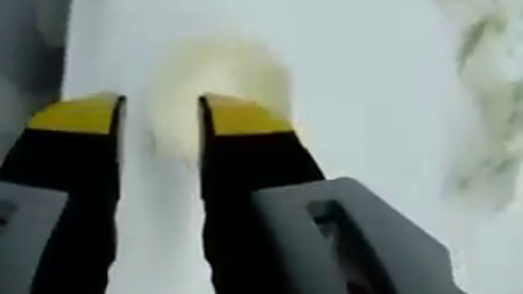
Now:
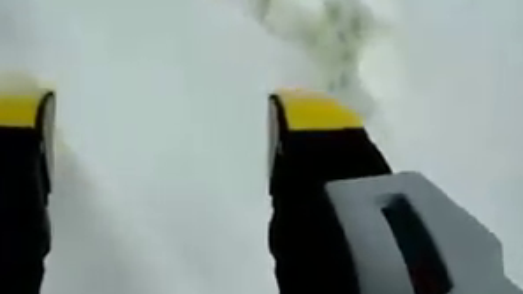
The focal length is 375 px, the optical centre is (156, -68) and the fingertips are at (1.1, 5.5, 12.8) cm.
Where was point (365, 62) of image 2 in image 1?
out of view
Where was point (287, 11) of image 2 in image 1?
[487, 68]
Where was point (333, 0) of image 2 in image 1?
out of view
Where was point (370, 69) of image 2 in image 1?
out of view
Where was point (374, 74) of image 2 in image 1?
out of view
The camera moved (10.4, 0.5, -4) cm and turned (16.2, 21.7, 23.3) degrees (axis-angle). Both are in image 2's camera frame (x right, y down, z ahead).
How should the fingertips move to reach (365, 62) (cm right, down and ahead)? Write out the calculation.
Same point in image 1: out of view, so can't triangulate
Estimated depth: about 21.6 cm
Right of the camera: about 14.3 cm
Down from the camera: about 8.9 cm
From the fingertips = (right, down, depth) - fingertips = (14.3, 8.9, 21.6) - (1.1, 5.5, 12.8) = (13.2, 3.4, 8.8) cm
Is that point where the fingertips would close? no
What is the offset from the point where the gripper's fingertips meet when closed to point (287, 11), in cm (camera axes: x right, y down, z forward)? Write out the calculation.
Same point in image 1: (487, 68)
Lens distortion: too large to triangulate
Estimated depth: about 30.5 cm
Right of the camera: about 11.4 cm
Down from the camera: about 6.9 cm
From the fingertips = (right, down, depth) - fingertips = (11.4, 6.9, 30.5) - (1.1, 5.5, 12.8) = (10.3, 1.4, 17.7) cm
Is that point where the fingertips would close? no
